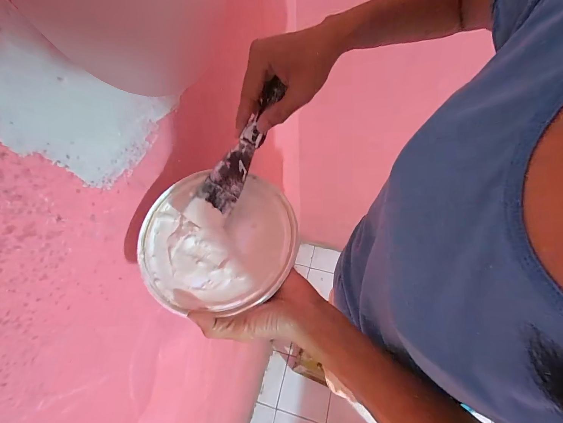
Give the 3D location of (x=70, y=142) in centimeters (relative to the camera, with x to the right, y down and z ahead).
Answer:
(-18.9, -6.2, 25.1)

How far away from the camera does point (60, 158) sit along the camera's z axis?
0.245 m

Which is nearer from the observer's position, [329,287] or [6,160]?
[6,160]

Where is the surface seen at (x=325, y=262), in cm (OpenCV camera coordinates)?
(34.1, 39.3, 214.5)

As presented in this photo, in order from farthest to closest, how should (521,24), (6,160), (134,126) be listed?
(134,126) > (521,24) > (6,160)

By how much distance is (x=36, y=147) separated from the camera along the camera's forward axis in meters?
0.224

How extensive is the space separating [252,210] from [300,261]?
1885mm

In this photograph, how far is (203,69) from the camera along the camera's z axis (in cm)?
76.3

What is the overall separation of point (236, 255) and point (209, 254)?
0.031m

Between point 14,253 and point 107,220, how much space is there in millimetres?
91

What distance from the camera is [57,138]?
238 mm

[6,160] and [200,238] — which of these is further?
[200,238]

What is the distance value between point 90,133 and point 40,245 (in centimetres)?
11.0

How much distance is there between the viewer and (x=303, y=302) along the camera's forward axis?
280mm

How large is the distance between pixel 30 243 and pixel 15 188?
0.049 m

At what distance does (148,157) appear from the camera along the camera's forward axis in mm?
360

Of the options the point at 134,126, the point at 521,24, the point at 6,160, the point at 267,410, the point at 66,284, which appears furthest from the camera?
the point at 267,410

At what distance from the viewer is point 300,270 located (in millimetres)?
2157

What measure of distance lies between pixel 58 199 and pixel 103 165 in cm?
5.6

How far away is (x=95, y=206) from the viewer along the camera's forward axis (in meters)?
0.290

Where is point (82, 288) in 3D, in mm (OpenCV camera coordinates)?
(-213, 82, 299)

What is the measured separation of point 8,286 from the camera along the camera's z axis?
0.226 meters
